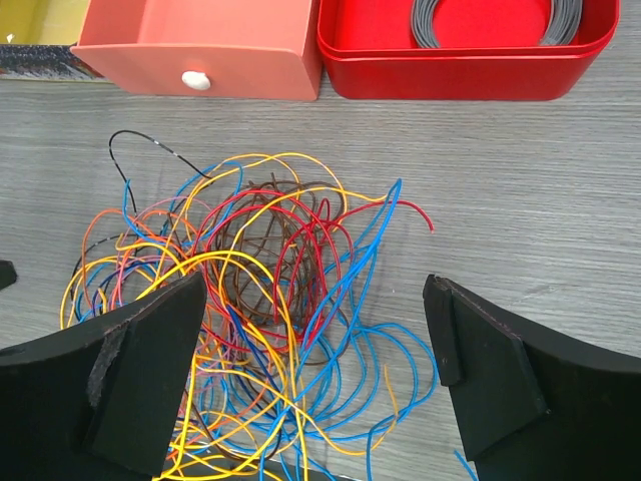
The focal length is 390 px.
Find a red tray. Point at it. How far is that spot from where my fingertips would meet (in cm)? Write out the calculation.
Where the fingertips would meet: pixel (314, 287), depth ≈ 14.9 cm
Red tray: pixel (491, 59), depth ≈ 24.4 cm
Ahead = object depth − fingertip depth = 24.4 − 14.9 = 9.5 cm
Right of the fingertips ≈ 10.9 cm
Down from the fingertips ≈ -13.1 cm
Distance = √(ahead² + right² + down²) = √(9.5² + 10.9² + (-13.1)²) = 19.5 cm
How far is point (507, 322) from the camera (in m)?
0.098
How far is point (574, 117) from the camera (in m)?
0.279
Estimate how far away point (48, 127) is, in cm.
37.1
